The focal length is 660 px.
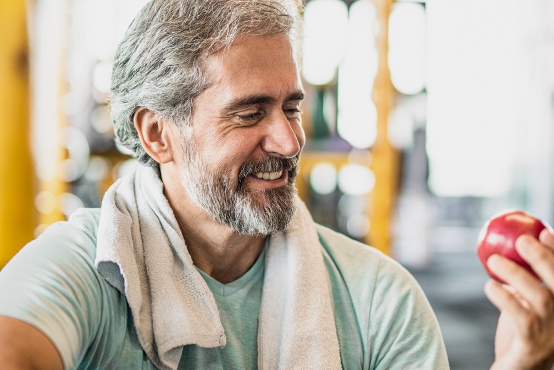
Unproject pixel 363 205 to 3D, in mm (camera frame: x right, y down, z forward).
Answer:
(1145, 271, 8779)

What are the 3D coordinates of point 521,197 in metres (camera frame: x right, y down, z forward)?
(3.82, 0.20, 10.39)

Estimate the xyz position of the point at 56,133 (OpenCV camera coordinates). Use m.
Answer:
(-1.89, -0.44, 5.61)

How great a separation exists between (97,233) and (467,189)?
421 inches

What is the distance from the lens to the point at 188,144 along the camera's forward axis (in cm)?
133

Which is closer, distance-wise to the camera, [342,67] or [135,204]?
[135,204]

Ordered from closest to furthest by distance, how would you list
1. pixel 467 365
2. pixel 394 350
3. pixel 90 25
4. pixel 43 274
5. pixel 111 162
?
pixel 43 274
pixel 394 350
pixel 467 365
pixel 111 162
pixel 90 25

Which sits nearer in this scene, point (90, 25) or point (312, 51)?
point (312, 51)

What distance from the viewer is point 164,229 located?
4.01 ft

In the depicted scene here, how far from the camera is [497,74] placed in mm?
10472

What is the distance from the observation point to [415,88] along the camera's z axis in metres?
8.35

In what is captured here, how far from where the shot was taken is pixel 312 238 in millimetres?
1326

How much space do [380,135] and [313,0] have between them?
261 cm

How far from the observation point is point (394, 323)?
121 cm

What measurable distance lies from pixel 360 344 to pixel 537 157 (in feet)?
30.3

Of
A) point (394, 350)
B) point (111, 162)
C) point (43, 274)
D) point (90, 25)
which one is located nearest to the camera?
point (43, 274)

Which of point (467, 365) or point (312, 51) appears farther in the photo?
point (312, 51)

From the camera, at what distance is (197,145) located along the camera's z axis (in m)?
1.31

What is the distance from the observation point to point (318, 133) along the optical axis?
20.6ft

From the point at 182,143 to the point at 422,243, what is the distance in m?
6.99

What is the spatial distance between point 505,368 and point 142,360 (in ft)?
1.83

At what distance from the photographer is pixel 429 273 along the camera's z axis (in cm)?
758

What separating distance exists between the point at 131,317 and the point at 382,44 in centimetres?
477
